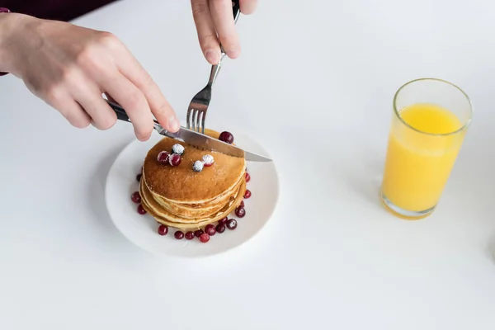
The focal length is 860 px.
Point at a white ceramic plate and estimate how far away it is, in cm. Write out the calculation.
Location: (185, 247)
Edges: (107, 204), (275, 204)
Apparent span = 275 − 107 = 168 px
Real span ≈ 17.4 cm
Depth = focal length × real span / apparent span = 860 × 17.4 / 168 = 89.1 cm
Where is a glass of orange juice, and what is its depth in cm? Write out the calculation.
Location: (422, 144)
Edges: (403, 217), (440, 80)
Apparent span = √((440 − 403)² + (217 − 80)²) = 142 px
Real span ≈ 14.0 cm
Depth = focal length × real span / apparent span = 860 × 14.0 / 142 = 84.8 cm
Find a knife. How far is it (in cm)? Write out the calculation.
Location: (195, 138)
Edges: (105, 100), (270, 161)
Apparent span = √((270 − 105)² + (161 − 100)²) = 176 px
Real span ≈ 18.1 cm
Depth = focal length × real span / apparent span = 860 × 18.1 / 176 = 88.4 cm
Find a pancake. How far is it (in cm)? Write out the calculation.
Location: (191, 186)
Edges: (139, 188), (245, 184)
Apparent span = √((245 − 139)² + (188 − 184)²) = 106 px
Real span ≈ 10.8 cm
Depth = focal length × real span / apparent span = 860 × 10.8 / 106 = 87.6 cm
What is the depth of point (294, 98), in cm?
100.5
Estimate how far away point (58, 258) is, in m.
0.88
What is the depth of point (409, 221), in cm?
88.9
